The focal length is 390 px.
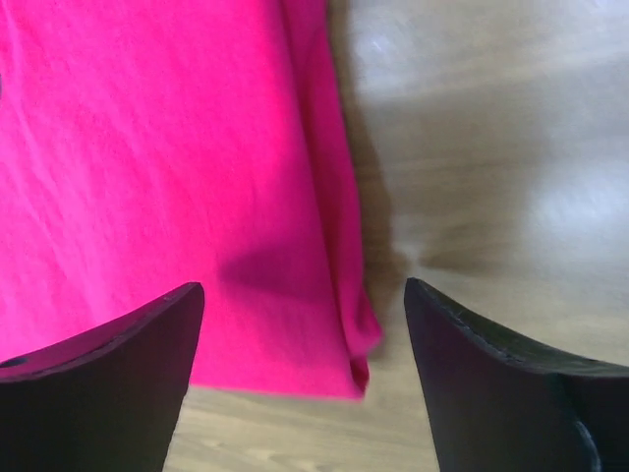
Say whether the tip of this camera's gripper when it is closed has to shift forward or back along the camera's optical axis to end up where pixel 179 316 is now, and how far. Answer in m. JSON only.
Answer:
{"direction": "back", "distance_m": 0.026}

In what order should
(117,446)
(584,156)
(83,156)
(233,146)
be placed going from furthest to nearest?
(83,156) > (233,146) > (584,156) > (117,446)

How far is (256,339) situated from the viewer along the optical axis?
0.176 m

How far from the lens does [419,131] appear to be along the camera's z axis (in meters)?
0.138

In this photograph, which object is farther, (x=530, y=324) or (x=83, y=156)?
(x=83, y=156)

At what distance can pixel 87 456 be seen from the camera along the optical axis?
0.076 m

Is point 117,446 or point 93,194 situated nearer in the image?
point 117,446

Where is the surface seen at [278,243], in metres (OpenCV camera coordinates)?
(-0.015, 0.002, 0.157)

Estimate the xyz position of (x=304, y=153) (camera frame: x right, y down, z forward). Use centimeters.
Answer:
(-0.4, -3.1, 14.2)

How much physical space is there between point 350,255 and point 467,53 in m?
0.082

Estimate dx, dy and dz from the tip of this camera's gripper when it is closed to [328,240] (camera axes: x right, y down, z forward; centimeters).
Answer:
(1.0, -1.9, 0.6)

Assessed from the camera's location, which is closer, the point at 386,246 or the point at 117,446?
the point at 117,446

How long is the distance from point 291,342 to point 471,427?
9.5 centimetres

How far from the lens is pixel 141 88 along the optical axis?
0.518 feet

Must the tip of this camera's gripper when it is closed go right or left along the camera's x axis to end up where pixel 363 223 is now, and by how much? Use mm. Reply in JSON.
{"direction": "right", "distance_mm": 25}

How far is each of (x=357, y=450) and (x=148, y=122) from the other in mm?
211

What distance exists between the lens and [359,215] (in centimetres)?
15.6

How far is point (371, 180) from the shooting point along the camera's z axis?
15.3 centimetres

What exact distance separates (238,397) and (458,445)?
18.7cm

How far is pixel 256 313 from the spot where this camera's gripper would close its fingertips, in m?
0.034

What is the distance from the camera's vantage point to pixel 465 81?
126mm

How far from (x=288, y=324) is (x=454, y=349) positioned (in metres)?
0.085

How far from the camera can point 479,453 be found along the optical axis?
83 mm

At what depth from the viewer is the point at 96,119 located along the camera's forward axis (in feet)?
0.563

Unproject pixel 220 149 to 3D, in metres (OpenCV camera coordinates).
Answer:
(-0.038, -0.035, 0.153)

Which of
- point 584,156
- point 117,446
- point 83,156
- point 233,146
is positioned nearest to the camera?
point 117,446

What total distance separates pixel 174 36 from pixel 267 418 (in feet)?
0.724
